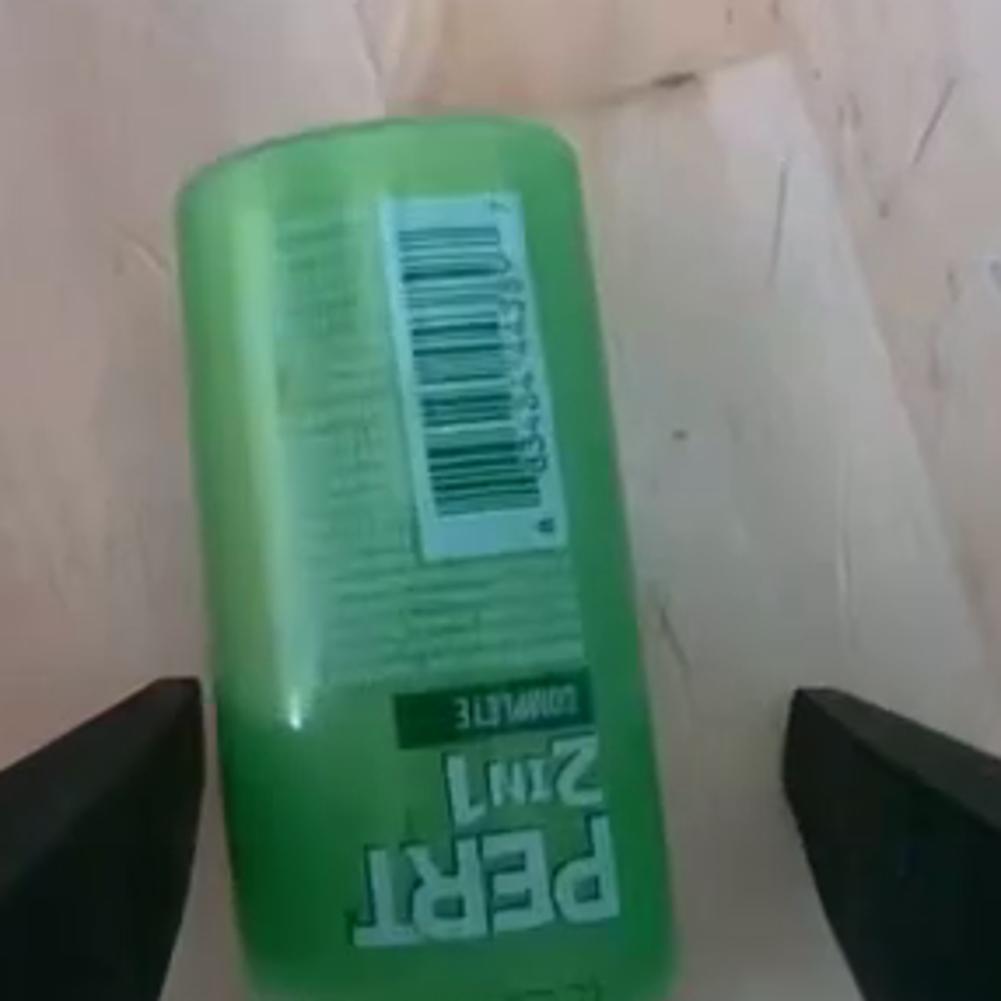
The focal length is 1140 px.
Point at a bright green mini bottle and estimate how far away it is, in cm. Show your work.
Position in the image: (414, 558)
Edge pixels: (212, 669), (635, 618)
Span in the image = sqrt((635 - 212)**2 + (669 - 618)**2) = 426 px
True span ~ 3.6 cm
Distance from the camera = focal length * true span / span in the image = 1140 * 3.6 / 426 = 9.6 cm
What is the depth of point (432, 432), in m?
0.093
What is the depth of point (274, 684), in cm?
9.3
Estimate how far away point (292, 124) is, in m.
0.124
